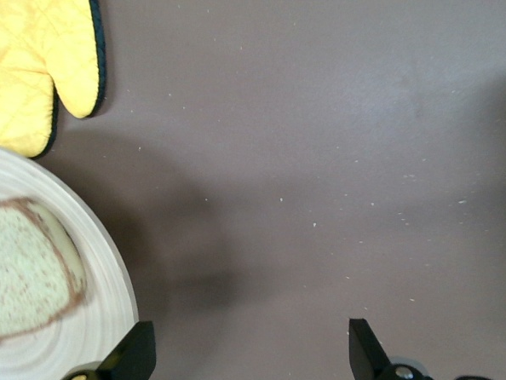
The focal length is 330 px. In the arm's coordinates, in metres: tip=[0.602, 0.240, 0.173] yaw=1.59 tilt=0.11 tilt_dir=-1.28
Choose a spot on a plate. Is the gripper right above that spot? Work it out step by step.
Plate: pixel (106, 273)
Spot straight below the gripper: (279, 240)
Offset right in the image ≈ -0.148 m
Offset up in the image ≈ -0.015 m
Image right, in the arm's axes = (cos(yaw), sin(yaw)) = (cos(1.59), sin(1.59)) = (-0.019, 1.000)
Image up, in the arm's axes = (-sin(yaw), cos(yaw)) = (-1.000, -0.019)
Move = offset right * image right + offset up * image up = -0.148 * (-0.019, 1.000) + (-0.015) * (-1.000, -0.019) = (0.018, -0.148) m
New position = tip + move = (0.602, 0.240) + (0.018, -0.148) = (0.620, 0.092) m
Length of the move = sqrt(0.018^2 + (-0.148)^2) = 0.149 m
Lined up (within 0.02 m)? 0.149 >= 0.02, so no
